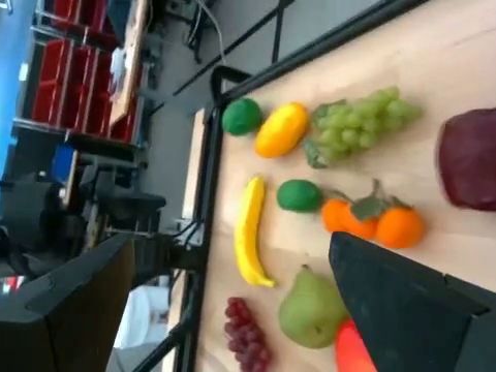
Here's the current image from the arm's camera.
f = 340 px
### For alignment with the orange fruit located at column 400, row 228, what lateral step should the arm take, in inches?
7.2 in right

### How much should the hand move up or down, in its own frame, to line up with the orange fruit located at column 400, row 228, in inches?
3.6 in down

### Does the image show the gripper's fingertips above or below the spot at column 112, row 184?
below

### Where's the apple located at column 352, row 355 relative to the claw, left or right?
right

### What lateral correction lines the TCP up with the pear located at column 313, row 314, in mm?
117 mm right

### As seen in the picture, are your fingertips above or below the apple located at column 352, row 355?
above

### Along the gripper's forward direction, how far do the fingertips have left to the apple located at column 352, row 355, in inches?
5.7 in

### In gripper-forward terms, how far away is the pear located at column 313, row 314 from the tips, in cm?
20.0 cm

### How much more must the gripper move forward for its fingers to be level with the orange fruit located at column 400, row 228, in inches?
7.4 in

